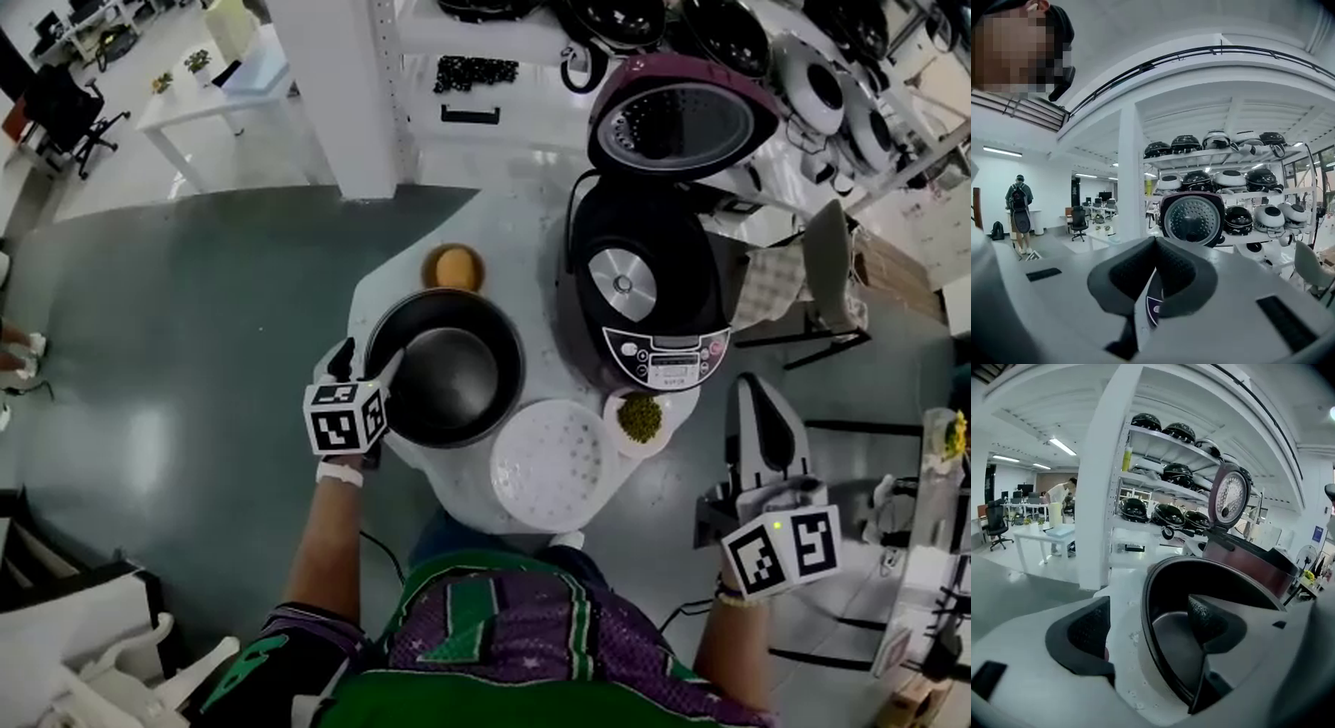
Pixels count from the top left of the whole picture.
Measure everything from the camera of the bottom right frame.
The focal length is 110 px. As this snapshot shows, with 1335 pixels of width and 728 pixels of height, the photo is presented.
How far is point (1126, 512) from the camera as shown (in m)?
1.018

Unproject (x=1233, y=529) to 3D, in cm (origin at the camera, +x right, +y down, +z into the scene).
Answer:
(120.6, -25.0, 141.7)

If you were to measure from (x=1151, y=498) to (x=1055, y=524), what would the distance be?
537.5cm

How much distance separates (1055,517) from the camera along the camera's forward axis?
107.3cm

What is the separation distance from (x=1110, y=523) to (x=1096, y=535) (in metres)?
0.176

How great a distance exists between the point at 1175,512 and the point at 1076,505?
93.0 centimetres

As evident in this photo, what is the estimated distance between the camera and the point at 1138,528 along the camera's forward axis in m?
0.987

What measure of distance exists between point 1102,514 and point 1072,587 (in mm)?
887

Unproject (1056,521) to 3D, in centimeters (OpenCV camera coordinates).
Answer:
(-125.6, -31.4, 109.7)

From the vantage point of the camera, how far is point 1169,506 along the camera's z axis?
1.161 metres

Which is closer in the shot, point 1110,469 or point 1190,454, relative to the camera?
point 1110,469

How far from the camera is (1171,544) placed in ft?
6.467

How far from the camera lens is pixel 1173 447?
2.750 ft

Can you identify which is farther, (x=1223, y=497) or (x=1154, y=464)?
(x=1154, y=464)

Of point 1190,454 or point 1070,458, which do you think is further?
point 1070,458

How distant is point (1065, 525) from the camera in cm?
120.5

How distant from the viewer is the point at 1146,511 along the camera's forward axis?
117.0 centimetres
